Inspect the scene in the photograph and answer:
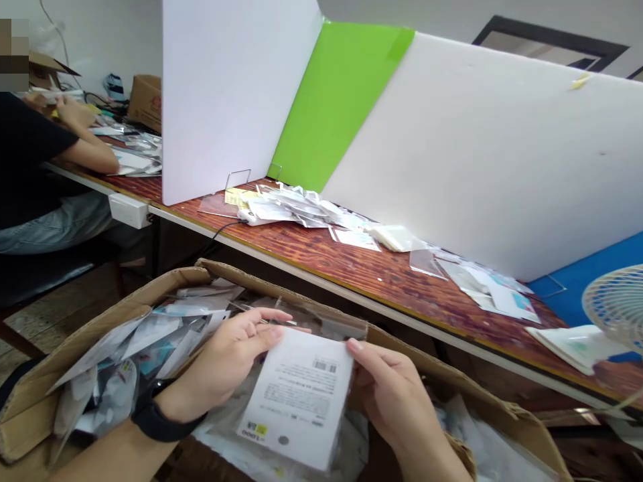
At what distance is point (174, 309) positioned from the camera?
331mm

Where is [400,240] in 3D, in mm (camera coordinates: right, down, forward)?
(248, -4, 768)

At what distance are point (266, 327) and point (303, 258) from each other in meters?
0.271

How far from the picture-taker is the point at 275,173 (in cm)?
91.7

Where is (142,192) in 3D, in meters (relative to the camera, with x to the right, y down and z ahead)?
(-0.435, -0.160, 0.429)

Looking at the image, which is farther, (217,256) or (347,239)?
(217,256)

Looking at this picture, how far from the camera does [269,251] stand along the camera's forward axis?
45.6 cm

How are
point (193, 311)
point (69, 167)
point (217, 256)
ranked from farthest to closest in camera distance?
point (217, 256)
point (69, 167)
point (193, 311)

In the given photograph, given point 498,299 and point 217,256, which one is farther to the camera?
point 217,256

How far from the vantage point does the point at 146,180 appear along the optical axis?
1.604 ft

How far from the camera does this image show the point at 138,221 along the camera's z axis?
42.5 cm

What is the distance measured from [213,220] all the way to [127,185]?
25.6cm

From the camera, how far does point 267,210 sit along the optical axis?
21.37 inches

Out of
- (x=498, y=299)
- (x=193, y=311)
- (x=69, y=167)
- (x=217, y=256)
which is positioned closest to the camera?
(x=193, y=311)

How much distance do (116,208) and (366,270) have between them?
2.101 ft

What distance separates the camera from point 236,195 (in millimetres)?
627

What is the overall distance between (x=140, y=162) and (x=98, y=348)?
0.618 metres

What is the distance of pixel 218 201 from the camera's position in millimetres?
556

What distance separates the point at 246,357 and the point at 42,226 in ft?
2.242

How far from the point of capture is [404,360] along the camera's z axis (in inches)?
9.27

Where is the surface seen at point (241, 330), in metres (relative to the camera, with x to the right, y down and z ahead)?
(-0.081, 0.122, 0.202)

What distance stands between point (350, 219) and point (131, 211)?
650 millimetres

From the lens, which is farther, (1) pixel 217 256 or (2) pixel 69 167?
(1) pixel 217 256
